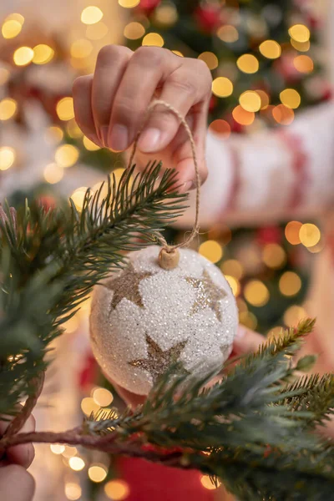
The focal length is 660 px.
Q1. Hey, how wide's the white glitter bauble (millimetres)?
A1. 80 mm

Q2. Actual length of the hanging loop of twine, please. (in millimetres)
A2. 79 mm

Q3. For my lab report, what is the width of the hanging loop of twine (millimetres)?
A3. 38 mm

